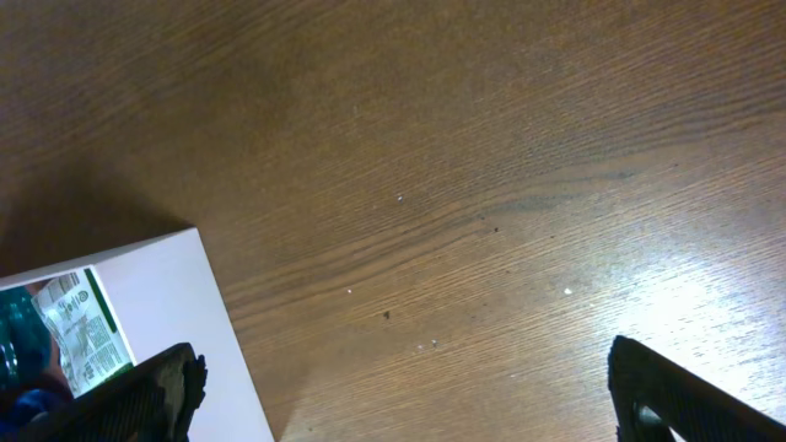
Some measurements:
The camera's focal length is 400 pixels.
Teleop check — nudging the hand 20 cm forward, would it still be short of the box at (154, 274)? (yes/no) no
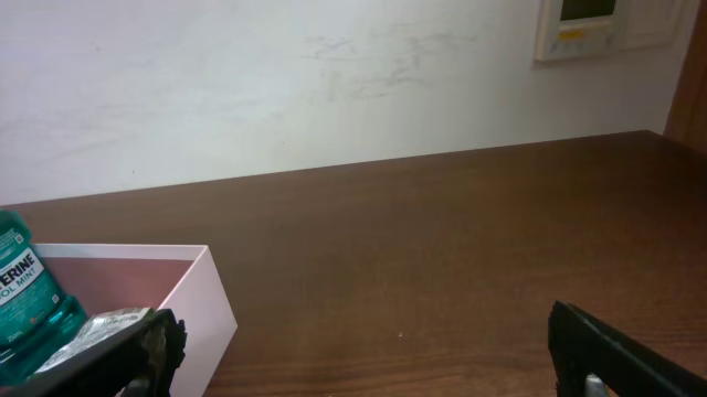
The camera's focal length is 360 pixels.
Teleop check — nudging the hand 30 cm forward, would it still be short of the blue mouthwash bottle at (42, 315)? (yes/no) no
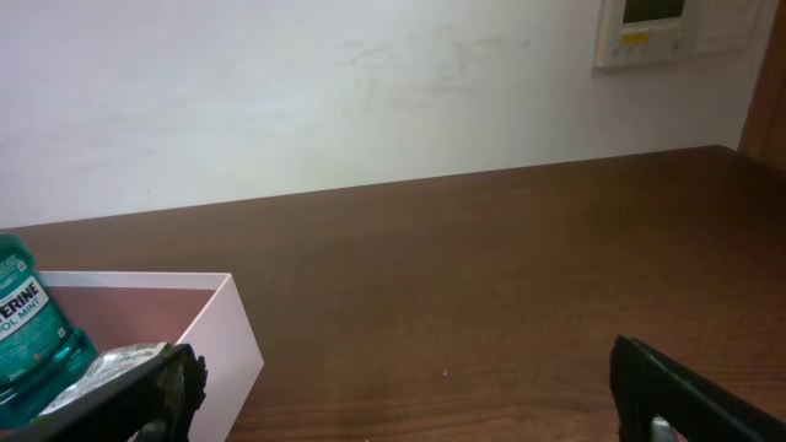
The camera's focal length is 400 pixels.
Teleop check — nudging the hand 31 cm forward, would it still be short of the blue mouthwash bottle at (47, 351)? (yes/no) no
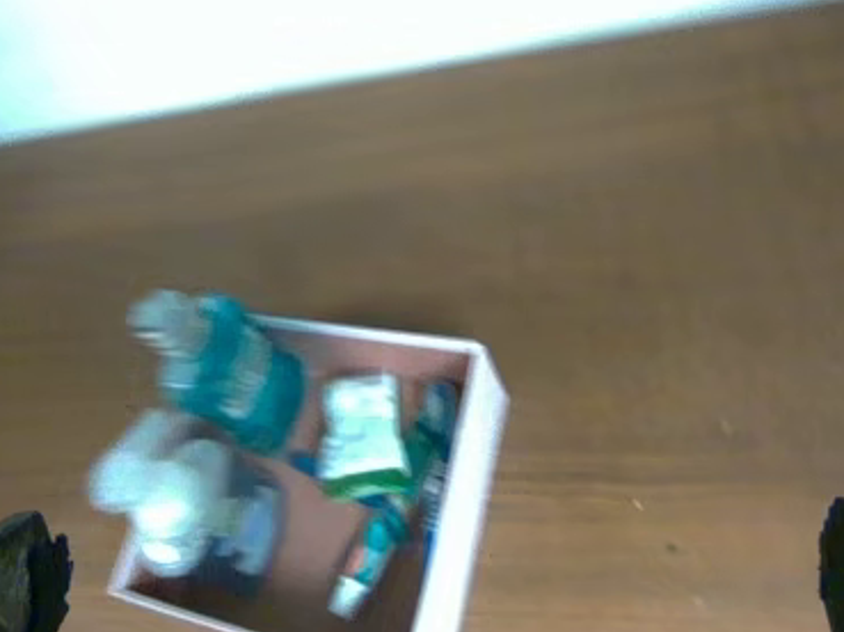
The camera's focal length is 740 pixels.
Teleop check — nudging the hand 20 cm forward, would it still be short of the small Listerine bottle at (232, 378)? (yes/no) yes
